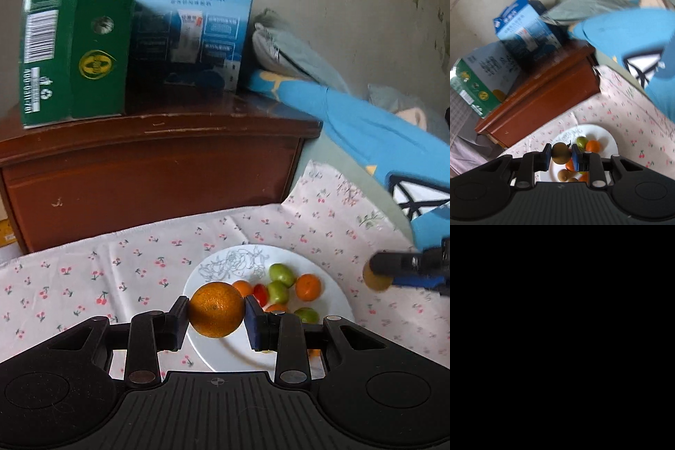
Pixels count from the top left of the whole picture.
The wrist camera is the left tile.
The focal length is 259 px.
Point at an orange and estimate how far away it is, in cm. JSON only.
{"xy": [216, 314], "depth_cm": 13.1}
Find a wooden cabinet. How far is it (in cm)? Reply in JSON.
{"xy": [149, 166], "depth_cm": 30.3}
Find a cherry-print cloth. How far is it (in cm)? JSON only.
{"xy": [79, 277], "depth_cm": 27.9}
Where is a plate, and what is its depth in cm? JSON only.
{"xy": [340, 294], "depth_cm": 30.5}
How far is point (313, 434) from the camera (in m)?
0.039
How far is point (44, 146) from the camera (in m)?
0.207
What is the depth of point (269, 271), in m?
0.312
